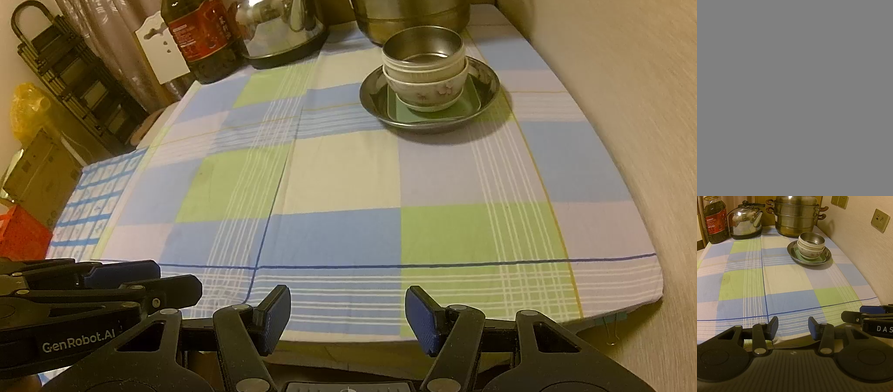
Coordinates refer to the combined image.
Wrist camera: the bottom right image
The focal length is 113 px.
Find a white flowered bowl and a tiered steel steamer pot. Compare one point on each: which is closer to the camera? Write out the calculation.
White flowered bowl: at (810, 252), depth ≈ 45.8 cm
Tiered steel steamer pot: at (796, 217), depth ≈ 53.3 cm
Compare the depths: 45.8 < 53.3
Closer to the camera: white flowered bowl
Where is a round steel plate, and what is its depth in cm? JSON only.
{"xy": [828, 255], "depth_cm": 50.2}
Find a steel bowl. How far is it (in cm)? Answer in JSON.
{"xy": [812, 239], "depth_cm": 49.2}
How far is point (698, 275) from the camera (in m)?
0.380
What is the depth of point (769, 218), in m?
0.694
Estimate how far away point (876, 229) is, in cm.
34.6
